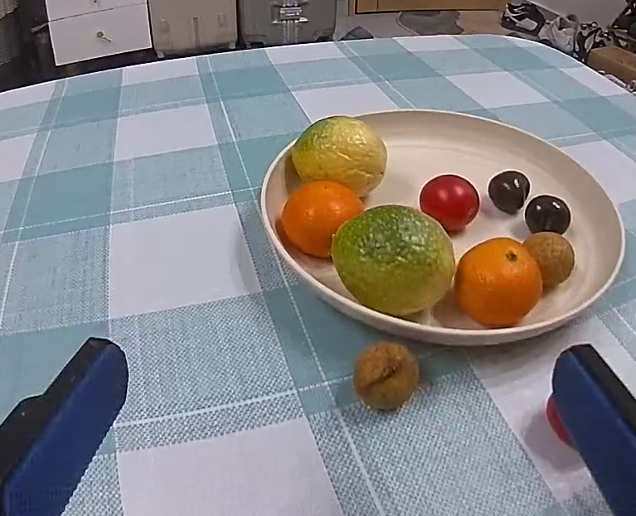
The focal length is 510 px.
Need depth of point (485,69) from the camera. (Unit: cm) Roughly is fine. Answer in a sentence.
The image puts point (485,69) at a depth of 52 cm.
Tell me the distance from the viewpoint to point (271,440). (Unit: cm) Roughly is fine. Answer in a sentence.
Point (271,440) has a depth from the camera of 20 cm.
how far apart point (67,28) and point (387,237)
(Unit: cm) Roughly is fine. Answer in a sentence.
The straight-line distance between point (67,28) and point (387,237) is 180 cm.
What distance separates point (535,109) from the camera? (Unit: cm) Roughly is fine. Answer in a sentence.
In camera coordinates, point (535,109) has a depth of 44 cm.
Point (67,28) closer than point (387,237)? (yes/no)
no
